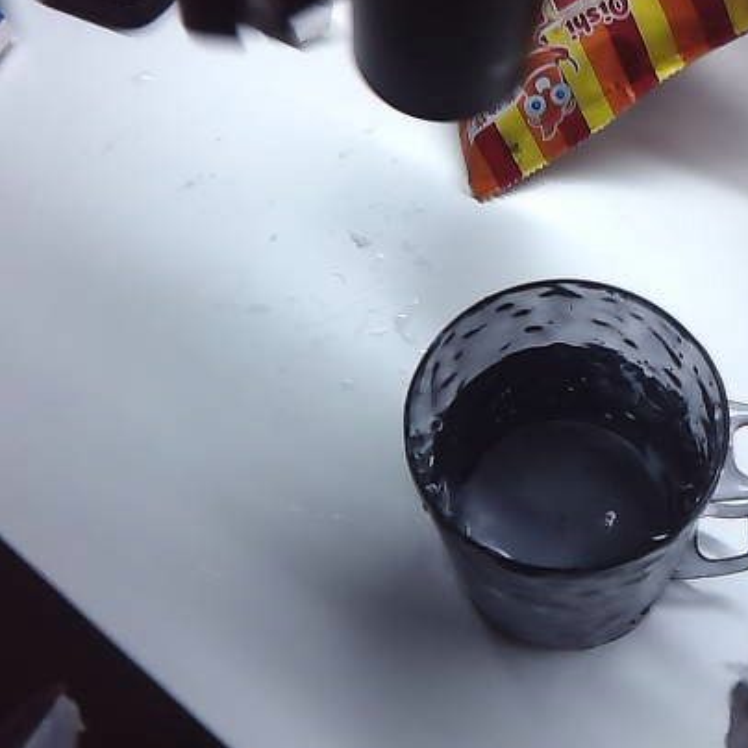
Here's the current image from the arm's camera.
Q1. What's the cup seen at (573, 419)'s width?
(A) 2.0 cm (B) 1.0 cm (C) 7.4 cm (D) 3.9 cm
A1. (C)

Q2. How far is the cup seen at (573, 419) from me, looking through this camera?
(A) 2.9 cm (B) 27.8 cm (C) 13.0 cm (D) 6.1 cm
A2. (B)

